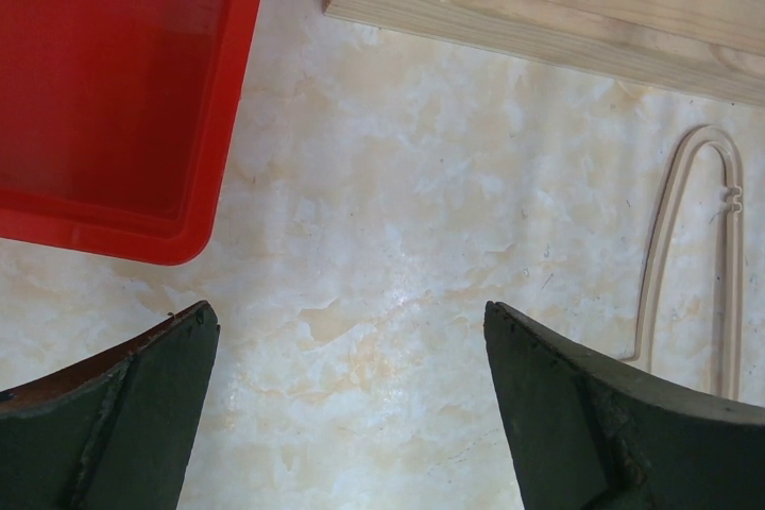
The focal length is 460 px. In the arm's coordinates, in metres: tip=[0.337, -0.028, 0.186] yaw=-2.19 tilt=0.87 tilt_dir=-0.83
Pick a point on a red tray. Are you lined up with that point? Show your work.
Red tray: pixel (65, 101)
Where the gripper would land if it went straight down: (287, 277)
Offset right in the picture ≈ -0.133 m
Offset up in the picture ≈ 0.107 m
Picture right, in the arm's axes = (cos(yaw), sin(yaw)) = (cos(-2.19), sin(-2.19)) = (-0.580, -0.814)
Picture up, in the arm's axes = (-sin(yaw), cos(yaw)) = (0.814, -0.580)
Move = offset right × picture right + offset up × picture up = -0.133 × (-0.580, -0.814) + 0.107 × (0.814, -0.580) = (0.164, 0.046) m
Target = tip + move = (0.337, -0.028) + (0.164, 0.046) = (0.501, 0.018) m
Distance to move = √(0.164² + 0.046²) = 0.170 m
Lined up (within 0.02 m)? 0.170 ≥ 0.02, so no
